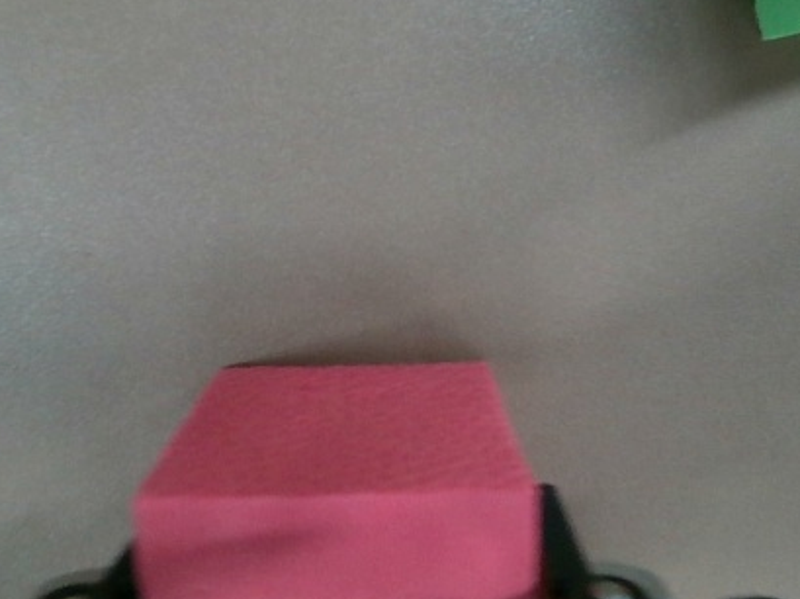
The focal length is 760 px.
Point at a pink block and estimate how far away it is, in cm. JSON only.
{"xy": [339, 529], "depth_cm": 11.0}
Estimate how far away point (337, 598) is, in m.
0.11
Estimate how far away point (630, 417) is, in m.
0.17
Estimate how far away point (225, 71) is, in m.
0.16
